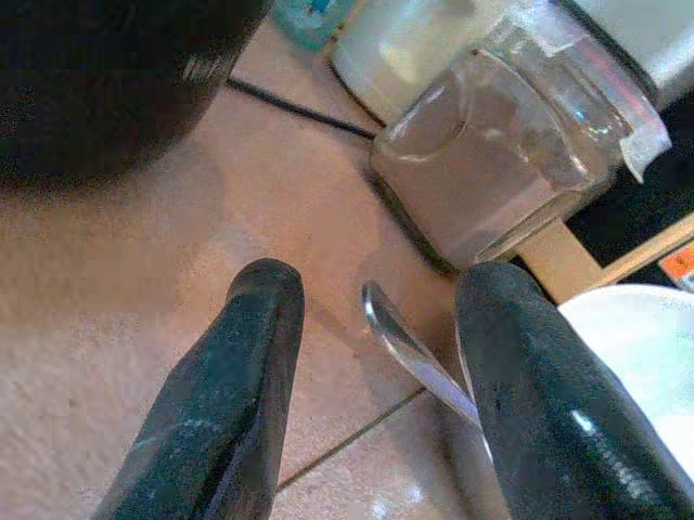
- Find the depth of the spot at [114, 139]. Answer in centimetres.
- 11.2 cm
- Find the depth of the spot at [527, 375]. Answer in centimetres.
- 6.5 cm
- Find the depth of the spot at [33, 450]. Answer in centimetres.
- 8.9 cm
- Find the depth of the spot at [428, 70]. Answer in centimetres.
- 34.6 cm
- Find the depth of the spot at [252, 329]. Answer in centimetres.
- 6.9 cm
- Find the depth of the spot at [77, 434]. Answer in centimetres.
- 9.6 cm
